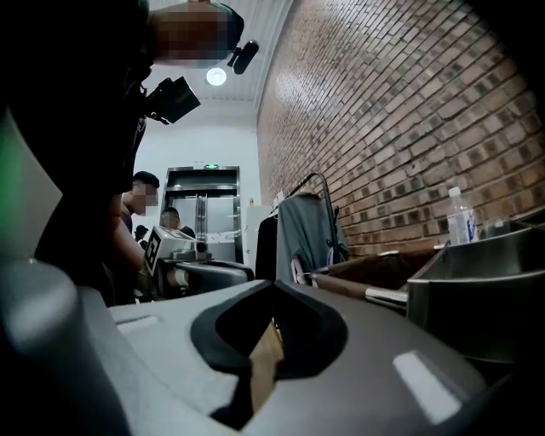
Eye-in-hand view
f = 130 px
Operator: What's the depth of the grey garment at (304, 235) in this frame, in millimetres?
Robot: approximately 604 mm
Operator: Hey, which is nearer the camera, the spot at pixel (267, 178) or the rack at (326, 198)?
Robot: the rack at (326, 198)
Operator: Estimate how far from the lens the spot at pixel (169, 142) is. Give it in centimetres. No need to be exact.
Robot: approximately 288 cm
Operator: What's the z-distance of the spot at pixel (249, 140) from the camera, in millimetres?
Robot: approximately 3502 mm
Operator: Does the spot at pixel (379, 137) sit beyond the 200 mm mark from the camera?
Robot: yes
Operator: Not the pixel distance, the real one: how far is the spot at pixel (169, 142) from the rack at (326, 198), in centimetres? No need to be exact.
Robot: approximately 462 cm
